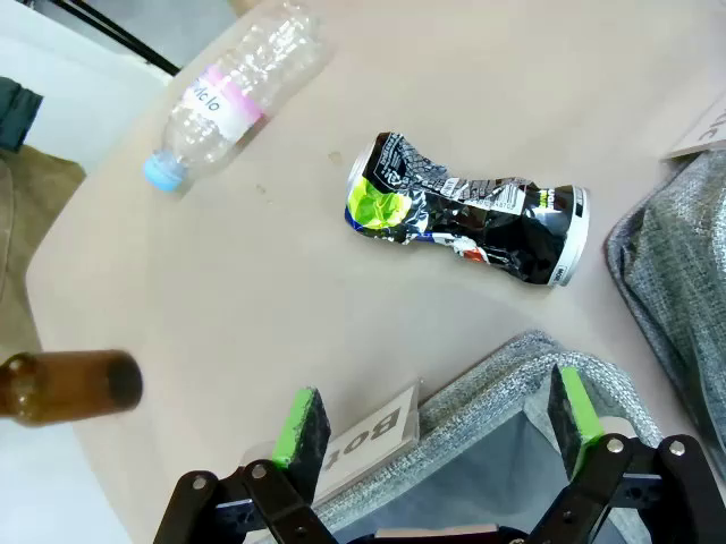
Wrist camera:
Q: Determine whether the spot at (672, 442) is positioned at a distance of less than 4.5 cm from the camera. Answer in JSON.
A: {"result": false}
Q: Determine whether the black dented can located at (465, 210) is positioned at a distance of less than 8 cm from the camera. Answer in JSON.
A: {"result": false}
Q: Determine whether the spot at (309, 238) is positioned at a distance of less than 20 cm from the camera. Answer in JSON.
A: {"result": false}
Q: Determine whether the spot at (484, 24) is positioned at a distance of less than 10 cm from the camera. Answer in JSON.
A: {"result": false}
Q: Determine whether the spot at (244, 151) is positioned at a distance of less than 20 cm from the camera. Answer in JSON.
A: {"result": false}
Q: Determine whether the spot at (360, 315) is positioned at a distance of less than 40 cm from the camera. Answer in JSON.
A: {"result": true}
